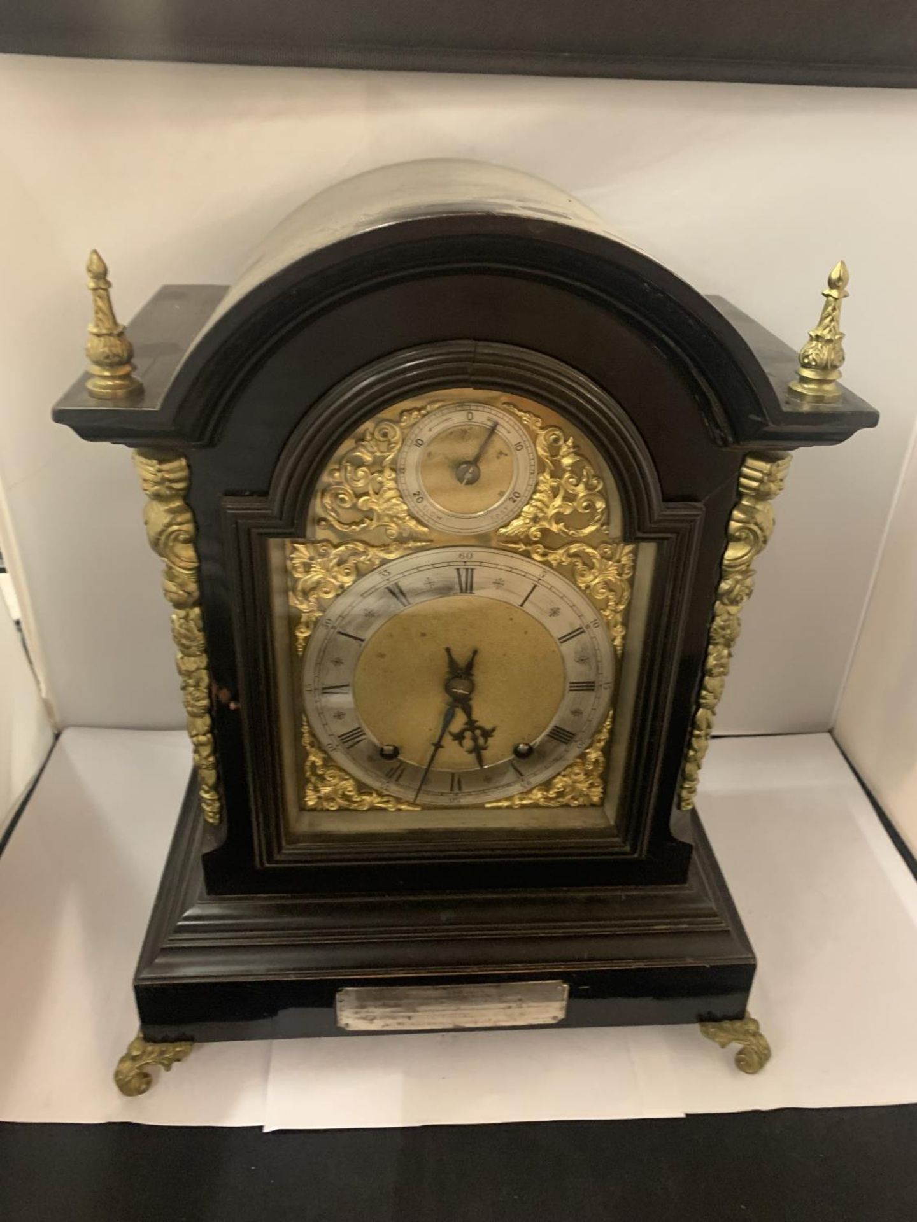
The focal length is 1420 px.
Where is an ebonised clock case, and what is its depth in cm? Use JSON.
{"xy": [257, 487], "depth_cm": 61.2}
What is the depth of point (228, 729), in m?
0.68
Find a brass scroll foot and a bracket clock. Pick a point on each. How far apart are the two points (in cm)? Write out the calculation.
Brass scroll foot: pixel (143, 1062), depth ≈ 72.0 cm
Bracket clock: pixel (451, 616), depth ≈ 66.0 cm
Gap in the image plane ≈ 27.6 cm
Depth gap = 72.0 − 66.0 = 6.0 cm
Distance = √(gap in the image plane² + depth gap²) = √(27.6² + 6.0²) = 28.2 cm
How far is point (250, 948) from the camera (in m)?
0.72
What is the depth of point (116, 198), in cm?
74.1
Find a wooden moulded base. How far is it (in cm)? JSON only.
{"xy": [438, 947], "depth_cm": 72.2}
